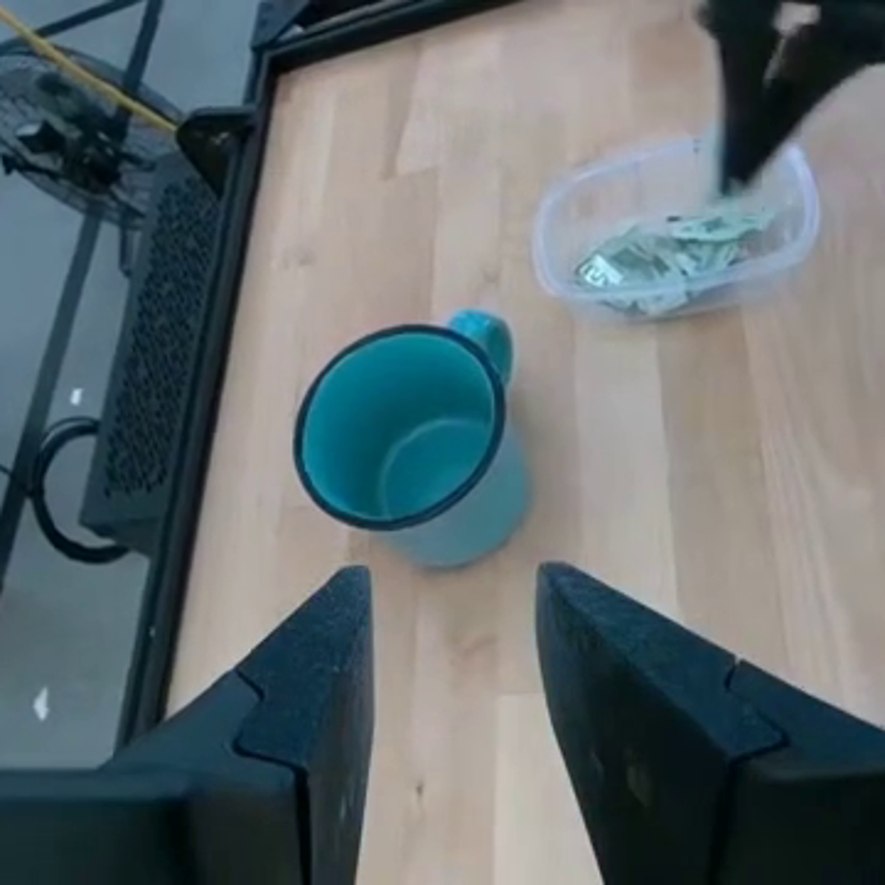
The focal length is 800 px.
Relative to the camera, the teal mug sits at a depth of 48 centimeters.
